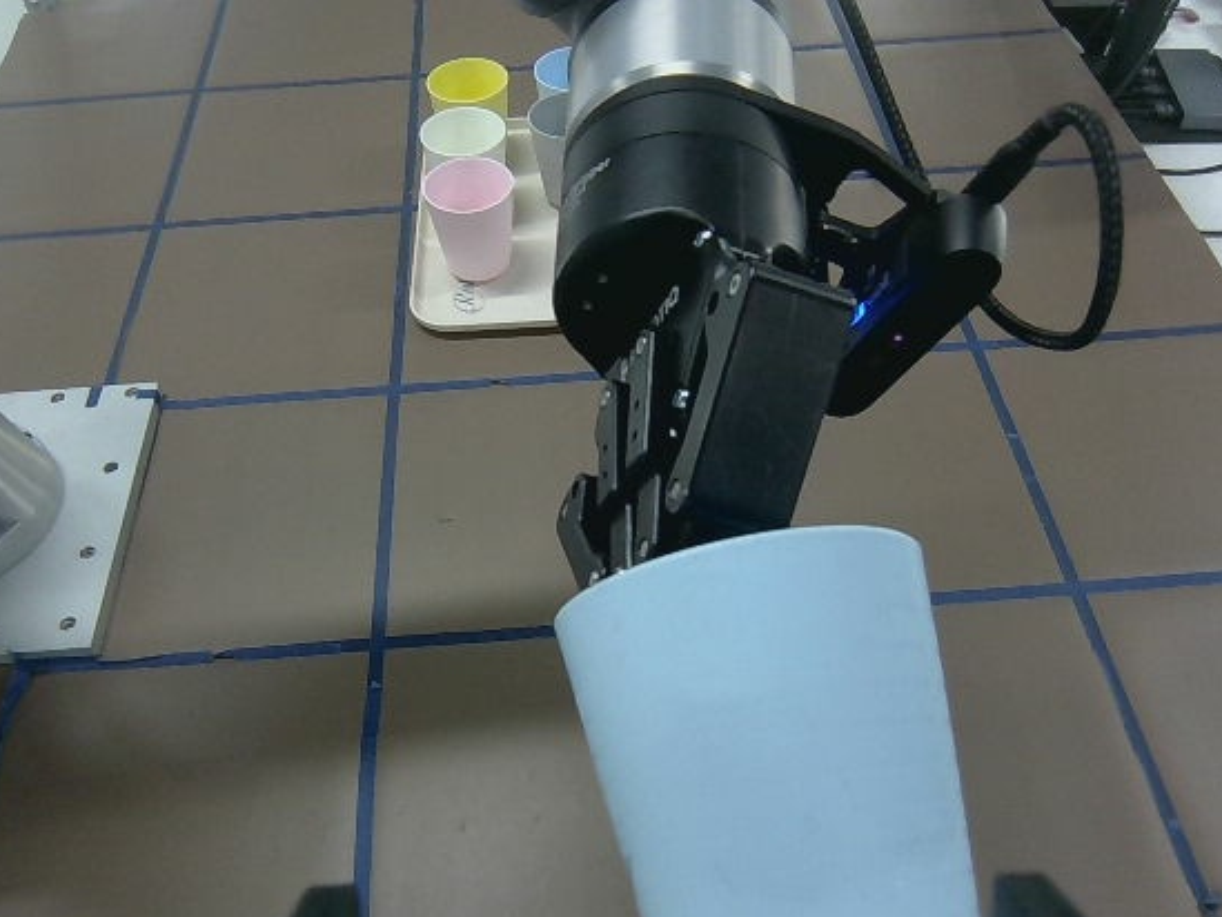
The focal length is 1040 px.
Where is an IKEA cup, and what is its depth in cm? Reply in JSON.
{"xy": [468, 81], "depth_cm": 100.2}
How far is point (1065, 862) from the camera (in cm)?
59.8
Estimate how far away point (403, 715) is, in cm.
67.1
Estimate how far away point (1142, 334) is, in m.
0.851
